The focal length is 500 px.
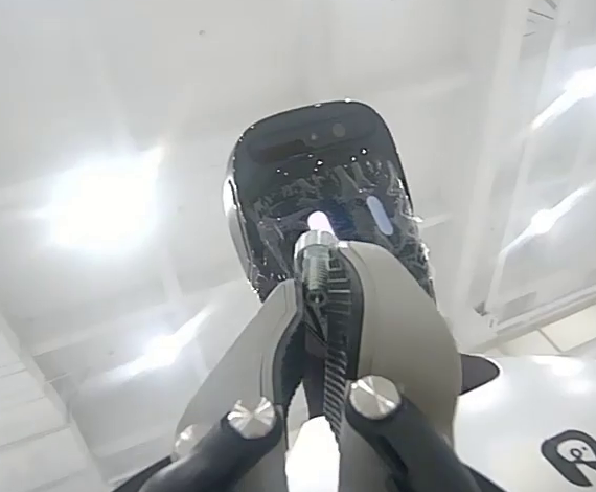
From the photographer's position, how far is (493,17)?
3.959 meters

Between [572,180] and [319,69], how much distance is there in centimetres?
288.8

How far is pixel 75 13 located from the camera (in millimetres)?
3521

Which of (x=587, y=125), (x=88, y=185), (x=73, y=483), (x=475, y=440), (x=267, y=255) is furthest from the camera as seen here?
(x=73, y=483)

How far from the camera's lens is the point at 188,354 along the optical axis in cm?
497.8

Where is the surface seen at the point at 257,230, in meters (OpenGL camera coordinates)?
(-0.027, 0.012, -0.405)

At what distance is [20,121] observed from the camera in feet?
12.400

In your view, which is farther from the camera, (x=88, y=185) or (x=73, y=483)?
(x=73, y=483)

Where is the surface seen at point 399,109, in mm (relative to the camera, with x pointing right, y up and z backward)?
(921, 1161, -4376)

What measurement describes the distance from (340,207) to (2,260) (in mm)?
4475

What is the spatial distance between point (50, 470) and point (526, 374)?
600.1cm

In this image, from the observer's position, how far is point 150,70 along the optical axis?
380.7 cm

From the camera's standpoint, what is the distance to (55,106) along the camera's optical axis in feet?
12.423

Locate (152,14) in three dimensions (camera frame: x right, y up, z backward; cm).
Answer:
(-100.2, 164.0, -361.9)

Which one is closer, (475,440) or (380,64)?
(475,440)

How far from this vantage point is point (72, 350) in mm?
4659

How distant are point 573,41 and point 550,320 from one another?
3.434 metres

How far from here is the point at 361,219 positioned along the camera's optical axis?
1.314 feet

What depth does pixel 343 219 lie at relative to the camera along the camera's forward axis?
15.67 inches

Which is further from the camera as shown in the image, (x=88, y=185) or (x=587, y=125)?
(x=587, y=125)

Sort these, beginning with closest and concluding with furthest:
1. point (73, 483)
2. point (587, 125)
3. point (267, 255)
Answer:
point (267, 255)
point (587, 125)
point (73, 483)

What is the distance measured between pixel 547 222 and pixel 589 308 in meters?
1.678

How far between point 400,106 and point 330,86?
0.651m
